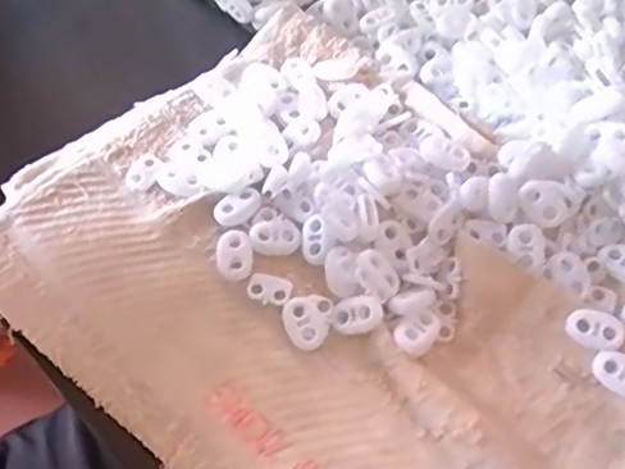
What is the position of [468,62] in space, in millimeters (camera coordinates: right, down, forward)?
(79, -87, 368)

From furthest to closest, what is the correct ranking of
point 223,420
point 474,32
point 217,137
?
point 474,32, point 217,137, point 223,420

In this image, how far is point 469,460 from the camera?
27.5 cm

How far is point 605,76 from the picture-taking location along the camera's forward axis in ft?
1.146

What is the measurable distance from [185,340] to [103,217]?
7.1cm

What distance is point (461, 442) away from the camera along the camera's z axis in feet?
0.895

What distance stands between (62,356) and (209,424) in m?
0.067

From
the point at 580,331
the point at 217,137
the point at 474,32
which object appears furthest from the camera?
the point at 474,32

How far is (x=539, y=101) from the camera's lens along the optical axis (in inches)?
13.70

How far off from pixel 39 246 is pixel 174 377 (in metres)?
0.087

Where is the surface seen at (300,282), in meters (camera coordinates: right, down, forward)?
(-0.005, 0.020, 0.305)

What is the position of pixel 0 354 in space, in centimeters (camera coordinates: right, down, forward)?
(-46.4, 17.8, 104.1)

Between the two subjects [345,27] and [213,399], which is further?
[345,27]

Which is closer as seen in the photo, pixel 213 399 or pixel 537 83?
pixel 213 399

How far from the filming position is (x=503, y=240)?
311 millimetres

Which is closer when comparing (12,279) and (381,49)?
(12,279)

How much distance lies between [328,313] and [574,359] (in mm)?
102

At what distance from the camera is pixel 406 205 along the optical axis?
0.316 m

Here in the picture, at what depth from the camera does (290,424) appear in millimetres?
274

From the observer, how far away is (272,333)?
0.293 metres

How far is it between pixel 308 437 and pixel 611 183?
0.173 m

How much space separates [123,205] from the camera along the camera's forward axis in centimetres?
31.8

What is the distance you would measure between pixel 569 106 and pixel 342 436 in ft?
0.619
